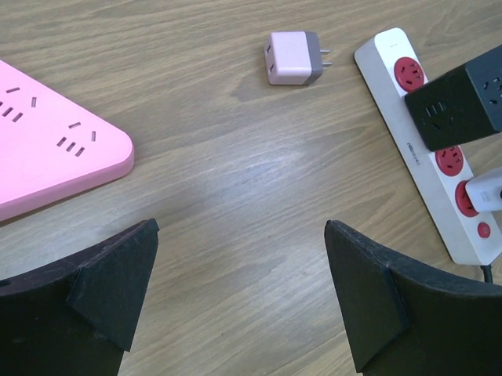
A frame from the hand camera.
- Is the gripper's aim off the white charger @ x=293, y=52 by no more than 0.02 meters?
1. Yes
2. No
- 2
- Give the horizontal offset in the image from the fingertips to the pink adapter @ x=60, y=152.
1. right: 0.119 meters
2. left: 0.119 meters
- 2
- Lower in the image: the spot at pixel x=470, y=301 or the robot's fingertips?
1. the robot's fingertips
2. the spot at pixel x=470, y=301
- 2
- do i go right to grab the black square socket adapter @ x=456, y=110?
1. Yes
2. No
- 1
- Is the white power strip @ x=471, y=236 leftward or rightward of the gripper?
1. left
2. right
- 2
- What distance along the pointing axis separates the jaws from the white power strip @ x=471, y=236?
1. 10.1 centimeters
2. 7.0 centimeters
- 2
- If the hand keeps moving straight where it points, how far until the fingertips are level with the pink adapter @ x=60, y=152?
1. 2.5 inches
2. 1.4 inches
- 1
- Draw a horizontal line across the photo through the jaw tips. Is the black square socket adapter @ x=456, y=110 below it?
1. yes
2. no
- 2
